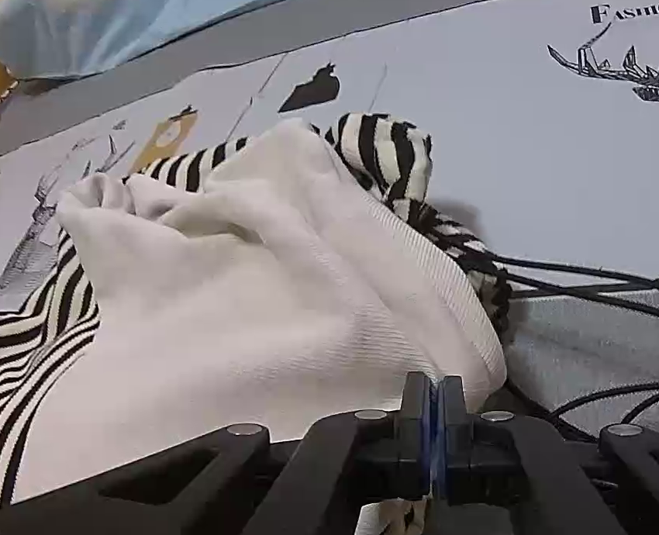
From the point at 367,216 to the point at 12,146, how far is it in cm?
89.6

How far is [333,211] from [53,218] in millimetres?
461

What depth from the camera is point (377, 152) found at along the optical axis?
221 mm

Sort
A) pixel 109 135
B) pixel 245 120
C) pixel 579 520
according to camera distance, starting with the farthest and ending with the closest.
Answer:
1. pixel 109 135
2. pixel 245 120
3. pixel 579 520

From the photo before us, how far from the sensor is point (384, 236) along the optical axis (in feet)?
0.563

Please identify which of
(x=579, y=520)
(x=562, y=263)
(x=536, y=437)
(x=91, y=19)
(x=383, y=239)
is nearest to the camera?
(x=579, y=520)

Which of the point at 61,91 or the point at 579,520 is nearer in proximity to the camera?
the point at 579,520

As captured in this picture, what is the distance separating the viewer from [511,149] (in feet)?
0.996

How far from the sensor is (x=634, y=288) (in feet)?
0.697

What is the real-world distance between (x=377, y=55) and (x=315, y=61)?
70mm

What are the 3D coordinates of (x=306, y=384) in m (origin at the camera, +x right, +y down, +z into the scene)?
(-0.006, 0.031, 0.154)

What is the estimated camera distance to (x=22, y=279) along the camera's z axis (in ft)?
1.599

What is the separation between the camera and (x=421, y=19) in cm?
46.8

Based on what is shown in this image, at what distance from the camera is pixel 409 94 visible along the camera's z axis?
39.1 centimetres

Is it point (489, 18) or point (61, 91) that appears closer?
point (489, 18)

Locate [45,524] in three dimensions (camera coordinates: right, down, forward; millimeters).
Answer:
(-36, 31, 62)

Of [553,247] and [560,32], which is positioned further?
[560,32]

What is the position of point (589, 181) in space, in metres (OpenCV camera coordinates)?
(0.124, -0.042, 0.261)

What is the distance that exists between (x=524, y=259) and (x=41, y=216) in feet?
1.658

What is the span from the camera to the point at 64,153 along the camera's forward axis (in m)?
0.671

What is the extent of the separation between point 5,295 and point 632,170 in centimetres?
50.9

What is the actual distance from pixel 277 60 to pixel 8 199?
405mm

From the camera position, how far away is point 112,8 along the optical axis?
83.9 centimetres
